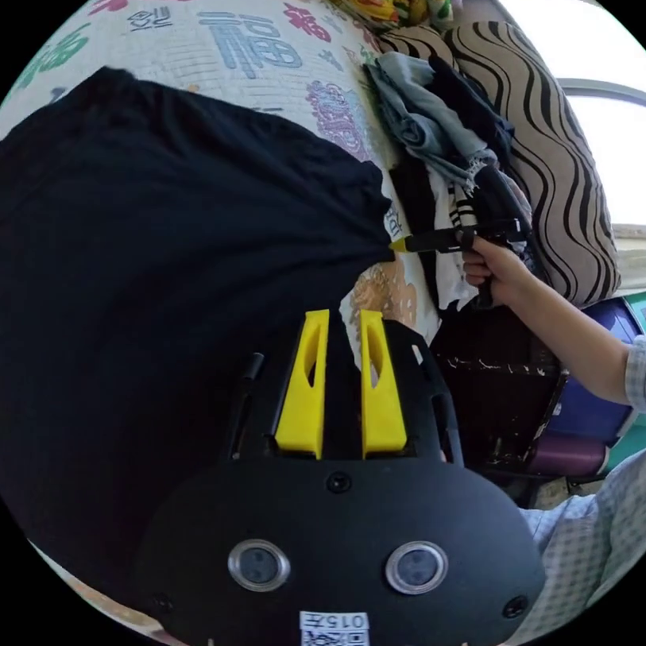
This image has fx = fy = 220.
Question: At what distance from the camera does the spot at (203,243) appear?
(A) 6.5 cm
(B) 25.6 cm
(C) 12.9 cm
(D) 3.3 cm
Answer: (C) 12.9 cm

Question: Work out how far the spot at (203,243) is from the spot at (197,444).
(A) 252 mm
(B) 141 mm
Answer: (B) 141 mm

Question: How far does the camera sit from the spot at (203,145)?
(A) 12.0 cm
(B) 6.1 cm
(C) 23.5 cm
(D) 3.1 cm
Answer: (A) 12.0 cm

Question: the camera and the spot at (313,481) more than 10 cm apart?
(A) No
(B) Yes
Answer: (A) No

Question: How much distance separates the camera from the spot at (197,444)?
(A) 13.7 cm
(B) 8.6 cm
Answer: (A) 13.7 cm

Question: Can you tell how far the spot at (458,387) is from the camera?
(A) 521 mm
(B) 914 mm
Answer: (A) 521 mm

